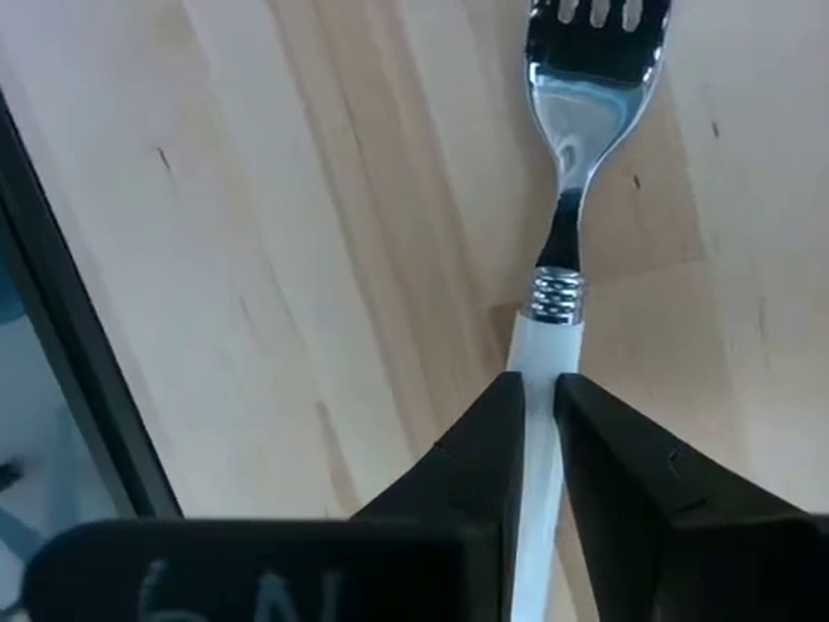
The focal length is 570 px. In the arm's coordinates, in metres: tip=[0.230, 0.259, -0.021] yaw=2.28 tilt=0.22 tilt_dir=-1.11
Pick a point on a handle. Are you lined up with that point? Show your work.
Handle: pixel (546, 344)
Where the gripper would land: (554, 407)
Error right in the image ~ -0.001 m
Error up in the image ~ 0.014 m
Image right, in the arm's axes = (cos(yaw), sin(yaw)) = (cos(2.28), sin(2.28)) = (-0.651, 0.759)
Image up, in the arm's axes = (-sin(yaw), cos(yaw)) = (-0.759, -0.651)
Move = error right * image right + error up * image up = -0.001 * (-0.651, 0.759) + 0.014 * (-0.759, -0.651) = (-0.010, -0.010) m
New position = tip + move = (0.230, 0.259) + (-0.010, -0.010) = (0.220, 0.249) m
Distance to move = sqrt((-0.010)**2 + (-0.010)**2) = 0.014 m
Lined up (within 0.02 m)? 0.014 < 0.02, so yes
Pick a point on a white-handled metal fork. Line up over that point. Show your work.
White-handled metal fork: pixel (593, 63)
Where the gripper would land: (554, 407)
Error right in the image ~ 0.005 m
Error up in the image ~ 0.061 m
Image right, in the arm's axes = (cos(yaw), sin(yaw)) = (cos(2.28), sin(2.28)) = (-0.651, 0.759)
Image up, in the arm's axes = (-sin(yaw), cos(yaw)) = (-0.759, -0.651)
Move = error right * image right + error up * image up = 0.005 * (-0.651, 0.759) + 0.061 * (-0.759, -0.651) = (-0.050, -0.036) m
New position = tip + move = (0.230, 0.259) + (-0.050, -0.036) = (0.180, 0.223) m
Distance to move = sqrt((-0.050)**2 + (-0.036)**2) = 0.062 m
Lined up to begin with (within 0.02 m)? 0.062 >= 0.02, so no
